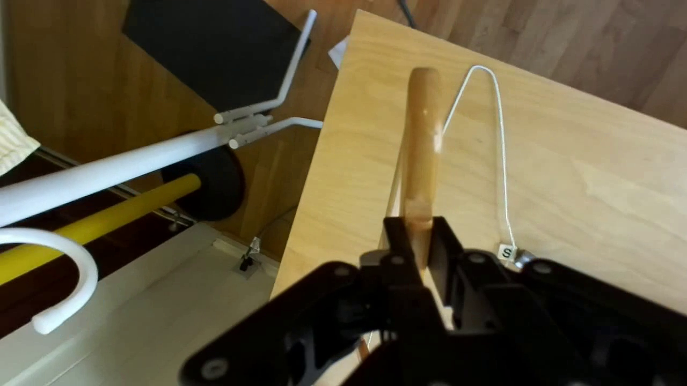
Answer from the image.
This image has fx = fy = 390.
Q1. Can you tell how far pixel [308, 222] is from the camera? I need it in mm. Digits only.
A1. 530

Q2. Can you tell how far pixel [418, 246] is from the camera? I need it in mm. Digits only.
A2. 158

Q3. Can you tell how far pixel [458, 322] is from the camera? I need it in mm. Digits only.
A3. 130

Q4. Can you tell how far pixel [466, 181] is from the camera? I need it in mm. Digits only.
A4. 448

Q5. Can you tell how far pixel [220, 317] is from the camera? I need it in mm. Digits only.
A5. 1242

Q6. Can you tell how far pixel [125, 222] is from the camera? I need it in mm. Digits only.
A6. 1173

